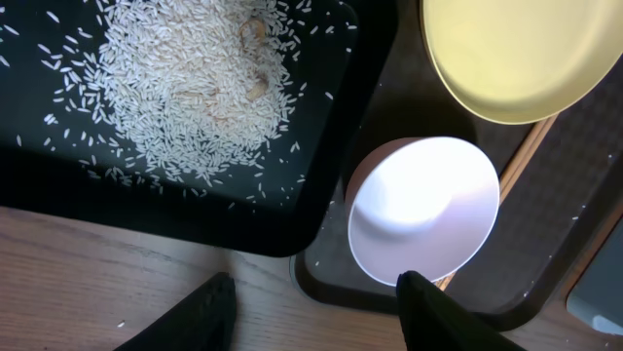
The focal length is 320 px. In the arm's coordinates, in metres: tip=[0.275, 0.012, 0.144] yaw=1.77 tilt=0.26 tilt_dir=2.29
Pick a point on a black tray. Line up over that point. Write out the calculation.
Black tray: pixel (269, 227)
Spot straight below the gripper: (266, 156)
Gap right in the image ≈ 0.000 m
Gap up in the image ≈ -0.055 m
Image right, in the arm's axes = (cos(yaw), sin(yaw)) = (cos(1.77), sin(1.77)) = (-0.198, 0.980)
Image up, in the arm's axes = (-sin(yaw), cos(yaw)) = (-0.980, -0.198)
Move = gap right * image right + gap up * image up = 0.000 * (-0.198, 0.980) + (-0.055) * (-0.980, -0.198) = (0.054, 0.011) m
Target = tip + move = (0.275, 0.012) + (0.054, 0.011) = (0.329, 0.023) m
Distance to move = sqrt(0.054^2 + 0.011^2) = 0.055 m
Lined up before the move (within 0.02 m)? 0.055 >= 0.02, so no
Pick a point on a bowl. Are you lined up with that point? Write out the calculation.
Bowl: pixel (422, 200)
Spot straight below the gripper: (266, 156)
Gap right in the image ≈ 0.132 m
Gap up in the image ≈ -0.044 m
Image right, in the arm's axes = (cos(yaw), sin(yaw)) = (cos(1.77), sin(1.77)) = (-0.198, 0.980)
Image up, in the arm's axes = (-sin(yaw), cos(yaw)) = (-0.980, -0.198)
Move = gap right * image right + gap up * image up = 0.132 * (-0.198, 0.980) + (-0.044) * (-0.980, -0.198) = (0.017, 0.138) m
Target = tip + move = (0.275, 0.012) + (0.017, 0.138) = (0.292, 0.150) m
Distance to move = sqrt(0.017^2 + 0.138^2) = 0.139 m
Lined up (within 0.02 m)? 0.139 >= 0.02, so no
